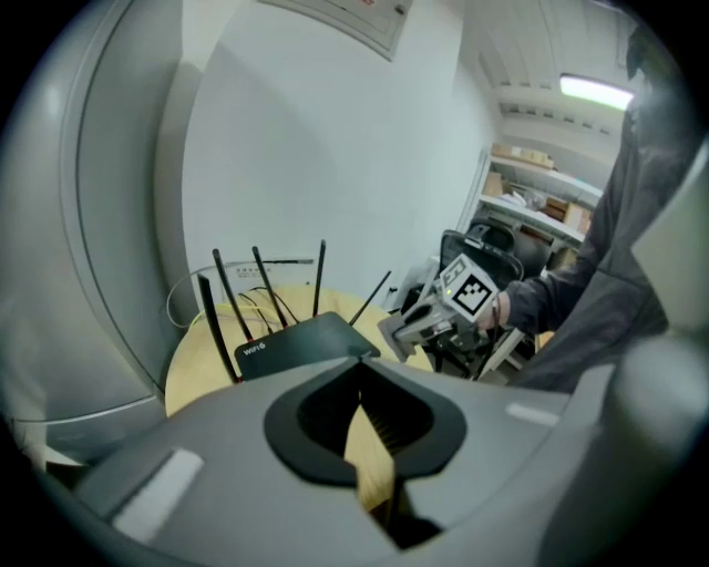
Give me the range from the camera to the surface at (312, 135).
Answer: It's about 362 mm away.
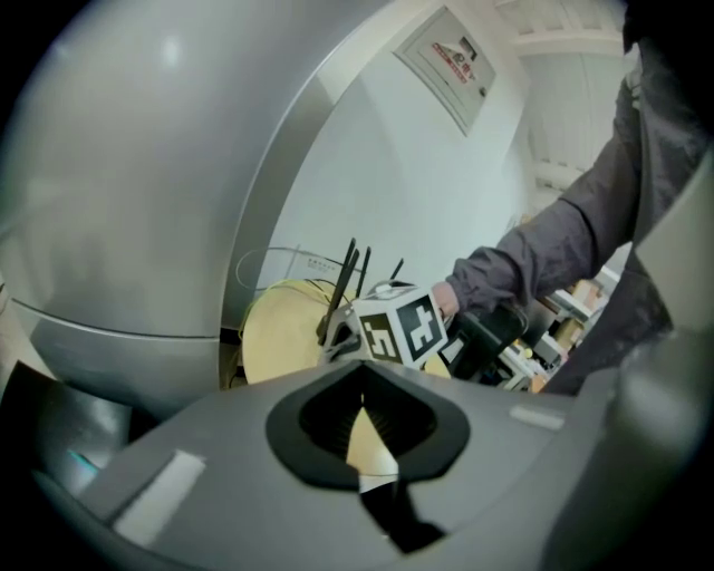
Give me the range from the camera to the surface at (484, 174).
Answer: It's about 711 mm away.
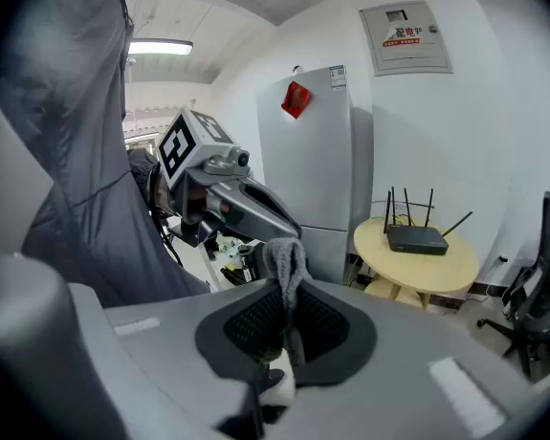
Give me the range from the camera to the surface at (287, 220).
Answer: It's about 148 mm away.
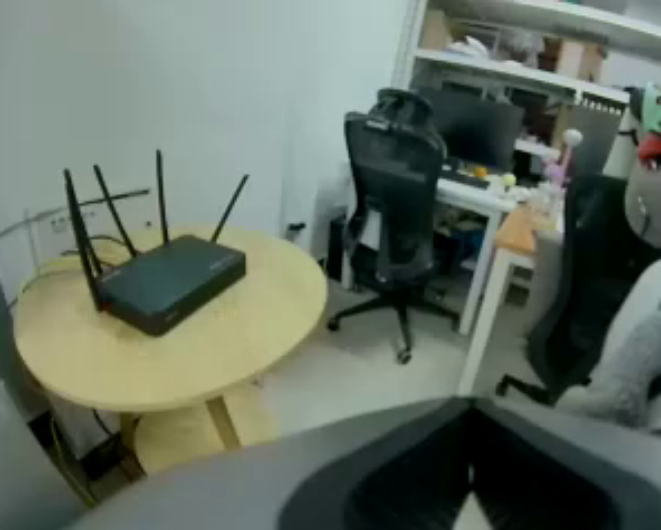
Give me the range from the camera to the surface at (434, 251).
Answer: It's about 1286 mm away.
